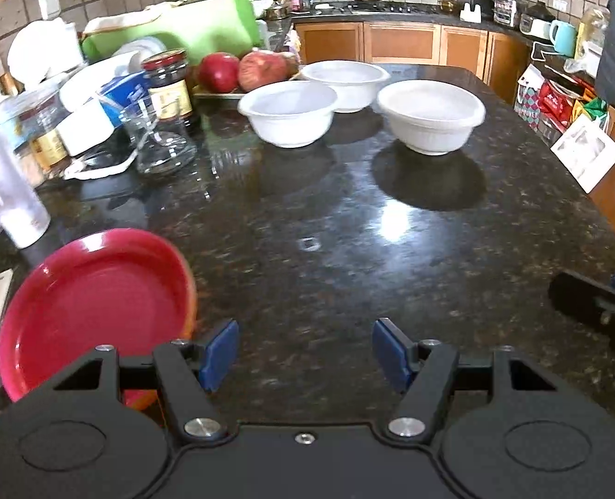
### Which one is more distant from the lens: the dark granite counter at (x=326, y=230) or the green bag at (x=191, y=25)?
The green bag.

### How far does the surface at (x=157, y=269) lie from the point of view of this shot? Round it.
27 centimetres.

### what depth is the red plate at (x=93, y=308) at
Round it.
25 centimetres.

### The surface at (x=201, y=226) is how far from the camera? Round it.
32 centimetres.

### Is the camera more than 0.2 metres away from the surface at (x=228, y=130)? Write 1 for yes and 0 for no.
1

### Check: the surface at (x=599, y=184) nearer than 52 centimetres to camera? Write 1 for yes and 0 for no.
0

